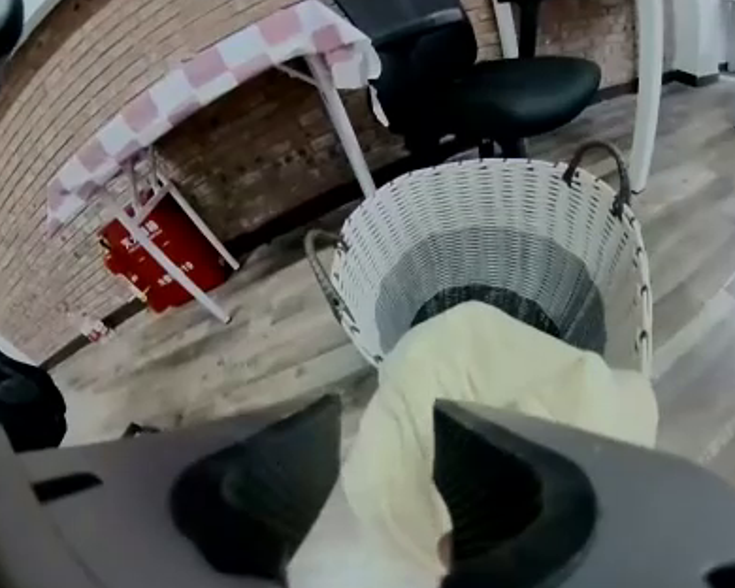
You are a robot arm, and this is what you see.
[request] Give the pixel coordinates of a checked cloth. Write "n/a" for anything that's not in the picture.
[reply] (x=206, y=76)
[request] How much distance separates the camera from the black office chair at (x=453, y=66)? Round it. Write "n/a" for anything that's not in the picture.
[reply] Approximately 72 cm.
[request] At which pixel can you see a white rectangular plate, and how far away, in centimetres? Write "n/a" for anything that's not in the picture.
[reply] n/a
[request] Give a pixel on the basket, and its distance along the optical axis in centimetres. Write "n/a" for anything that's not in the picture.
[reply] (x=556, y=227), 38 cm
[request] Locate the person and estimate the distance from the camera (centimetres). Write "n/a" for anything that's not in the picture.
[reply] n/a
